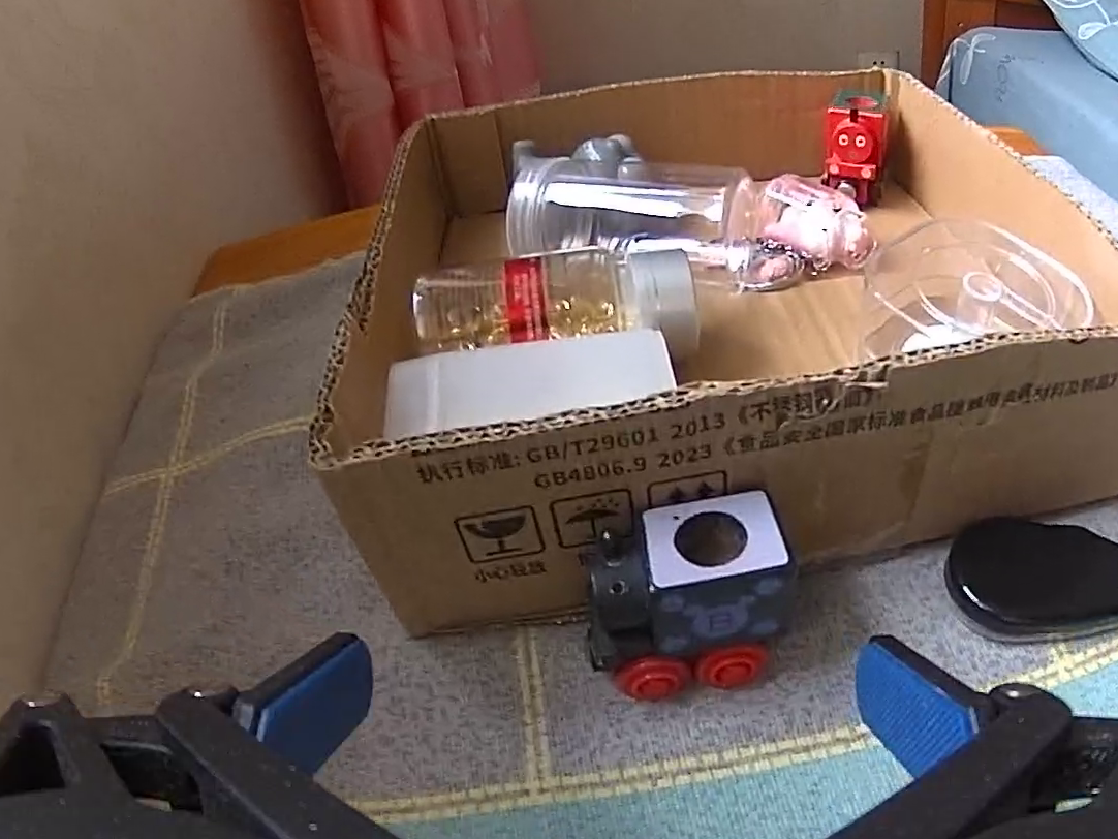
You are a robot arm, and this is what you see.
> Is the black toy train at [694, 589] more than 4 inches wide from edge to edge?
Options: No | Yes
No
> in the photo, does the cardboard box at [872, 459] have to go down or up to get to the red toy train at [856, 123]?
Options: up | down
up
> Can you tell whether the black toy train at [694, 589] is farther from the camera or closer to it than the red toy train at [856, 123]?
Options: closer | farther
closer
